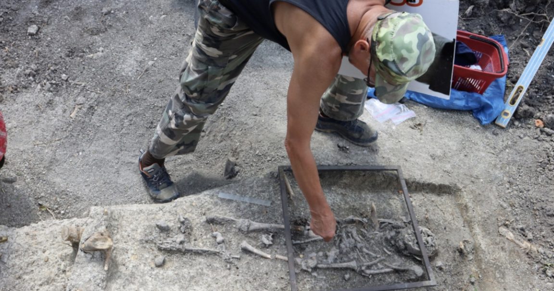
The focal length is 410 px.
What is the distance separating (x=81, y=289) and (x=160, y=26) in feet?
11.6

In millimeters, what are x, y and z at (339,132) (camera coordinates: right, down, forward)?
(623, -129, 4102)

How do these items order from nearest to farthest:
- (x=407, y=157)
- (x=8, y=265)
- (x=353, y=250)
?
(x=8, y=265) < (x=353, y=250) < (x=407, y=157)

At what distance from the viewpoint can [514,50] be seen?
17.6 ft

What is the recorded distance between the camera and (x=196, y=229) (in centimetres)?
310

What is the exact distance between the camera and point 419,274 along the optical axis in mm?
3127

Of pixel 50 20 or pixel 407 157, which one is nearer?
pixel 407 157

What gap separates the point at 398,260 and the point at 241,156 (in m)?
1.70

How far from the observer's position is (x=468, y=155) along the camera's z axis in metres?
4.25

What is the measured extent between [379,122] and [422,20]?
2298 mm

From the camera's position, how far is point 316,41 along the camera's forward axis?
82.6 inches

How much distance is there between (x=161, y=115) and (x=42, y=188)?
52.1 inches

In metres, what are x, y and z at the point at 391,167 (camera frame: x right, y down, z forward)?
(1.04, 0.20, 3.76)

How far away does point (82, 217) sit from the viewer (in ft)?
11.8

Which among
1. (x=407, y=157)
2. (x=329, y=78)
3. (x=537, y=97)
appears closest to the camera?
(x=329, y=78)

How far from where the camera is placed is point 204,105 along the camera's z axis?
315 centimetres

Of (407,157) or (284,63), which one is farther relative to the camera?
(284,63)

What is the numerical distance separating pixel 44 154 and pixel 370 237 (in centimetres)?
308

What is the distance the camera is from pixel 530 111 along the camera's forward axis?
4645 mm

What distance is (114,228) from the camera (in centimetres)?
292

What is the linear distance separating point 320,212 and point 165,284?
1.15m

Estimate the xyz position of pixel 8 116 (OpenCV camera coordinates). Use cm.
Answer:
(-267, -29, 412)

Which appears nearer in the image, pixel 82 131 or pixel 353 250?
pixel 353 250
